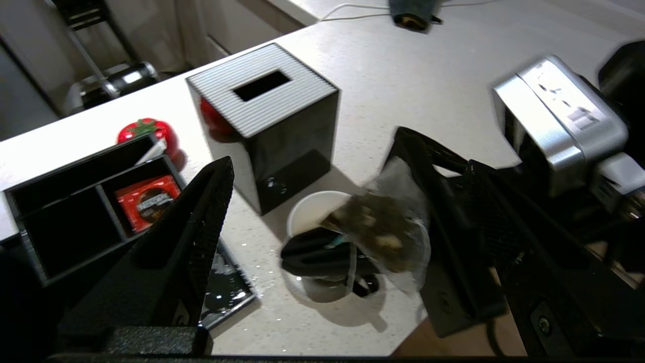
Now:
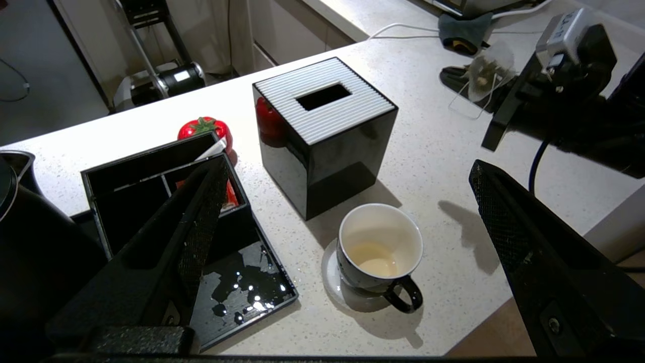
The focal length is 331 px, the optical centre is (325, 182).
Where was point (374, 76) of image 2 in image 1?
[324, 60]
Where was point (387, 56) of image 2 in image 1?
[338, 38]
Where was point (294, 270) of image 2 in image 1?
[252, 268]
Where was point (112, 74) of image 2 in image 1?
[58, 81]
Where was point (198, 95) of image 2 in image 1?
[142, 95]
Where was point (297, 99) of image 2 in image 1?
[234, 90]
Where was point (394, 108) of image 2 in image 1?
[336, 90]
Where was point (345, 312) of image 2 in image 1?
[307, 304]
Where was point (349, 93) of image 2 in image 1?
[289, 79]
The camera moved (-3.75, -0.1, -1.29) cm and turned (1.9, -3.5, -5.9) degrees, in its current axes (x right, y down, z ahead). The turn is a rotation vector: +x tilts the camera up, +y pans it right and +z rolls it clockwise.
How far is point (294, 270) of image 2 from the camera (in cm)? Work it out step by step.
Match in image 1: (252, 268)
Lens distortion: small
Without the rotation = (252, 268) rotated by (-1.9, 3.5, 5.9) degrees = (263, 272)
Parallax in x = 263 - 294 = -31 px
Pixels from centre = 263 - 325 = -62 px
Depth = (focal length × move right - pixels from centre × move ahead) / parallax = (331 × (-3.75) - (-62) × (-1.29)) / (-31) = (-1241.25 - 79.98) / (-31) = -1321.23 / (-31) = 42.6 cm
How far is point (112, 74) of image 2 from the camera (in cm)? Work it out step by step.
Match in image 1: (58, 81)
Lens distortion: small
Without the rotation = (58, 81) rotated by (-1.9, 3.5, 5.9) degrees = (103, 73)
Parallax in x = 103 - 112 = -9 px, too small to triangulate
Depth ≈ 162.9 cm
